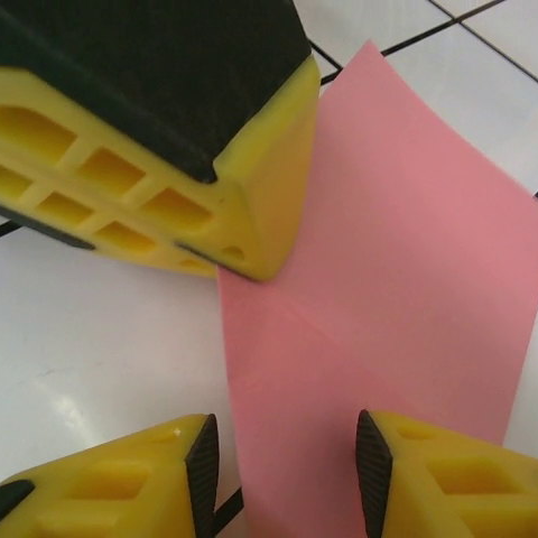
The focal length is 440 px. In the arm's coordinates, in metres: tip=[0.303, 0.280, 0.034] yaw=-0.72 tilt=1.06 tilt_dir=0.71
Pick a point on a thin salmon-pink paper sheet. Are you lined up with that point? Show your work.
Thin salmon-pink paper sheet: at (400, 305)
Where the gripper would land if lowered straight down: (273, 453)
Offset right in the image ≈ 0.041 m
Offset up in the image ≈ 0.046 m
Image right, in the arm's axes = (cos(yaw), sin(yaw)) = (cos(-0.72), sin(-0.72)) = (0.752, -0.659)
Image up, in the arm's axes = (-sin(yaw), cos(yaw)) = (0.659, 0.752)
Move = offset right · image right + offset up · image up = 0.041 · (0.752, -0.659) + 0.046 · (0.659, 0.752) = (0.061, 0.008) m
Goal = tip + move = (0.303, 0.280) + (0.061, 0.008) = (0.364, 0.288) m
Length of the move = √(0.061² + 0.008²) = 0.062 m
Lined up (within 0.02 m)? 0.062 ≥ 0.02, so no
